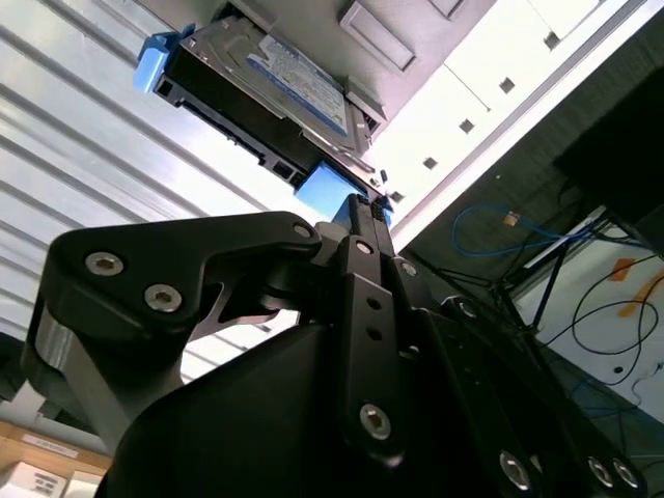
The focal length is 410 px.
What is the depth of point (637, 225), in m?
0.901
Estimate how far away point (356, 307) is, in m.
0.091
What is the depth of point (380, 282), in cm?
11.1
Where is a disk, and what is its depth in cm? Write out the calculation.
Position in the image: (280, 77)
Endpoints: (209, 26), (370, 143)
Span in the image = √((370 - 209)² + (143 - 26)²) = 199 px
Real span ≈ 9.6 cm
Depth = focal length × real span / span in the image = 410 × 9.6 / 199 = 19.8 cm
